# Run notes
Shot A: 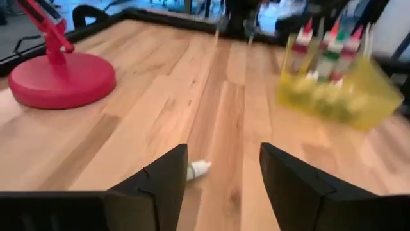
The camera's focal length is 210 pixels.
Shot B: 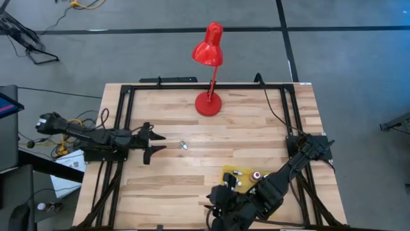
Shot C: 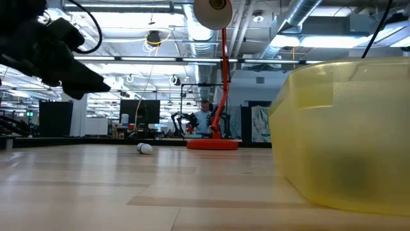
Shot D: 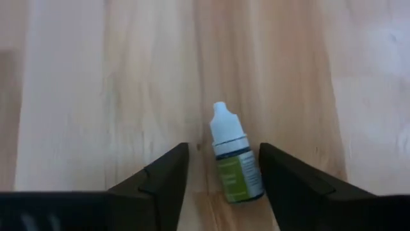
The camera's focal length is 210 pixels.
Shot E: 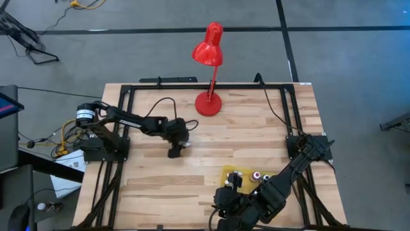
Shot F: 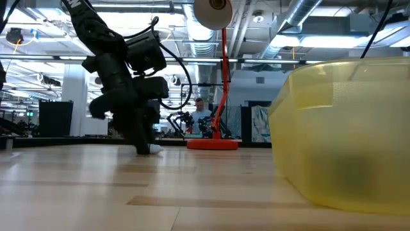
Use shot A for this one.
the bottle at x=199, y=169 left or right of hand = left
